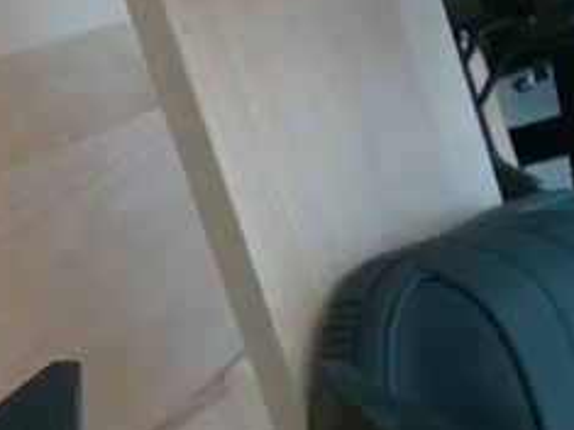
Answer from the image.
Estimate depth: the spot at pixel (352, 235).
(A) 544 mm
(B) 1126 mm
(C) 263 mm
(C) 263 mm
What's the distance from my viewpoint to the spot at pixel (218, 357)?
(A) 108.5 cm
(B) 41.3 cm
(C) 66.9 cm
(B) 41.3 cm
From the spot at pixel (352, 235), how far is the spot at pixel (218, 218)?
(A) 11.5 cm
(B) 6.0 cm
(B) 6.0 cm
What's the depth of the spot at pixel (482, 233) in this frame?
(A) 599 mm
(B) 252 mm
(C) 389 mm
(B) 252 mm
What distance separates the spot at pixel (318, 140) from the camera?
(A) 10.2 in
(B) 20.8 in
(A) 10.2 in
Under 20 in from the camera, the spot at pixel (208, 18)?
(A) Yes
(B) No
(A) Yes
